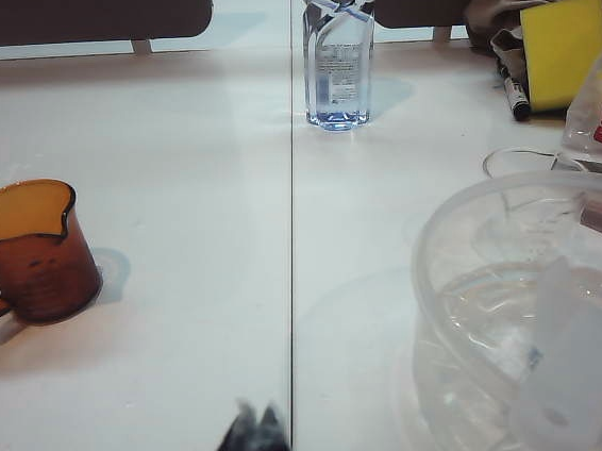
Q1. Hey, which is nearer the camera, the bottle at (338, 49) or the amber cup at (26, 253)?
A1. The amber cup.

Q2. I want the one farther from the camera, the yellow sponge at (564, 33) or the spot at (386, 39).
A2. The spot at (386, 39).

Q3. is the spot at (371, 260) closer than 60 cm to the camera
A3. Yes.

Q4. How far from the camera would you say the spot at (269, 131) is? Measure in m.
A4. 0.456 m.

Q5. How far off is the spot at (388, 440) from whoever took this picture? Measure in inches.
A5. 8.3 in.

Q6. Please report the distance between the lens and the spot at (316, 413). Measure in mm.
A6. 223 mm.

